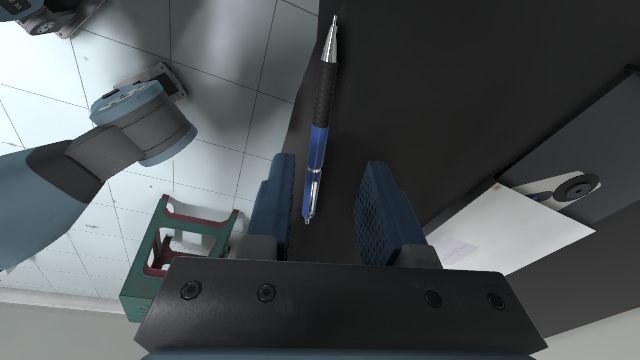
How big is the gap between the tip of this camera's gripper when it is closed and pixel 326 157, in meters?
0.032

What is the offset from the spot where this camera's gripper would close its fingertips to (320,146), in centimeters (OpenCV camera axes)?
(-0.4, -2.2, 0.9)

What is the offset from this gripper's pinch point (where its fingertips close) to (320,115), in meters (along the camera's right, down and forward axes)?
(-0.004, -0.037, -0.003)

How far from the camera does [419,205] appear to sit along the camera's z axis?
191mm

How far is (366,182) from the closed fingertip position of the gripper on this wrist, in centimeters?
2.3

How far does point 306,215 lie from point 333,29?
0.122m

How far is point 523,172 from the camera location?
0.164m

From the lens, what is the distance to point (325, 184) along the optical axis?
0.570ft

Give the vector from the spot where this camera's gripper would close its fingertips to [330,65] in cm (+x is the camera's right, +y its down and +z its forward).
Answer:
(0.1, -5.6, -2.0)

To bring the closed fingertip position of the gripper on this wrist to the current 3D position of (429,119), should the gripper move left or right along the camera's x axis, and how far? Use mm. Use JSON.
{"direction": "right", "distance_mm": 61}

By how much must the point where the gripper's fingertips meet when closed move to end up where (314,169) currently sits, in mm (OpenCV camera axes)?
(-7, -9, 20)

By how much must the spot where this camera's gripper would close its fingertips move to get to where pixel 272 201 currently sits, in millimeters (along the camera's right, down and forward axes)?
(-22, 6, -42)

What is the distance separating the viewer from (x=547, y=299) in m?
0.320

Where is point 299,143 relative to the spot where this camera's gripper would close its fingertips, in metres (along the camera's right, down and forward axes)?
(-0.017, -0.026, 0.019)

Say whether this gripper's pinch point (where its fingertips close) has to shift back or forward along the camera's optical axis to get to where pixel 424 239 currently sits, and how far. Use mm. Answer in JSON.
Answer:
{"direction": "back", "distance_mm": 46}

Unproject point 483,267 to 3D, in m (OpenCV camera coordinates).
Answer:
(0.166, 0.089, 0.240)

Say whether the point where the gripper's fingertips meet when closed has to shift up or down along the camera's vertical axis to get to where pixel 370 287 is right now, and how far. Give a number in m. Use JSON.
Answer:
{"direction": "down", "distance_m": 0.026}

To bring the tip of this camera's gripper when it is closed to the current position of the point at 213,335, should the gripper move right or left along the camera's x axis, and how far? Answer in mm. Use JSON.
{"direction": "left", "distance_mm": 27}
